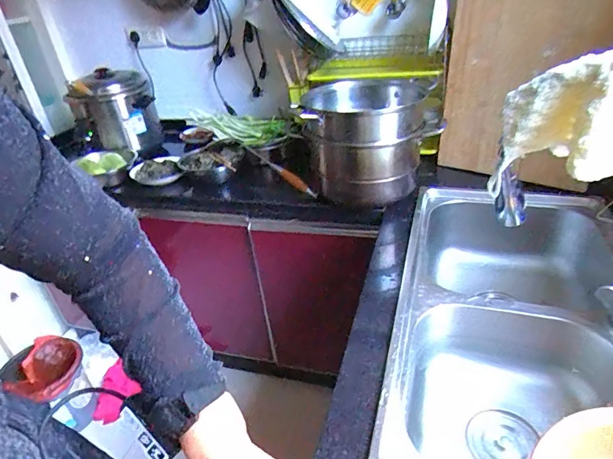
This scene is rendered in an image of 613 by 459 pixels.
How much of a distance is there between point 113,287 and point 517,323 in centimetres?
60.8

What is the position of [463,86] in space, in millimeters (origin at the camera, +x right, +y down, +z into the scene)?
(391, -355, 1036)

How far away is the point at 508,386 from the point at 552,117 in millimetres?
412

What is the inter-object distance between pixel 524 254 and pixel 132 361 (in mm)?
904

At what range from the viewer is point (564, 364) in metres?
0.641

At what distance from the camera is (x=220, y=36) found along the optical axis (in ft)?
4.210

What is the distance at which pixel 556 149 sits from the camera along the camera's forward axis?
0.571 meters

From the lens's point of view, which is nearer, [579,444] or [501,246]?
[579,444]

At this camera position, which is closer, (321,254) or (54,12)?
(321,254)

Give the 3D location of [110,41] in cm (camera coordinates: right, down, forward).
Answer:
(-63.3, -60.7, 134.5)

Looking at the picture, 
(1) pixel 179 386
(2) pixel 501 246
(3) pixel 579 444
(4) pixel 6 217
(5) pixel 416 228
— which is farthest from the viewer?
(2) pixel 501 246

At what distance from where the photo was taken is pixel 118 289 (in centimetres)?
34.6

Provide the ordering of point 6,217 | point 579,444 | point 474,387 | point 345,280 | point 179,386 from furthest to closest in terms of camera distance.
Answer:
point 345,280
point 474,387
point 579,444
point 179,386
point 6,217

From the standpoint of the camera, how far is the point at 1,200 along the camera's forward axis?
0.759ft

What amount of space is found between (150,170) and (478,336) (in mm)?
939

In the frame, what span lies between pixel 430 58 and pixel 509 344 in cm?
69.1

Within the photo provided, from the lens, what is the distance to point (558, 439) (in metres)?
0.394

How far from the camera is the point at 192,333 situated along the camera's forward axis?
1.276 feet

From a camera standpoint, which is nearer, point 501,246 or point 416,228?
point 416,228

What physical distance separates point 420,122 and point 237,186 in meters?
0.499

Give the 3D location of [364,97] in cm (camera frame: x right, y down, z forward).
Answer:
(14.8, -33.8, 106.5)

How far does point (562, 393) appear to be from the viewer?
635 mm

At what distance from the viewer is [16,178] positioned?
239 millimetres
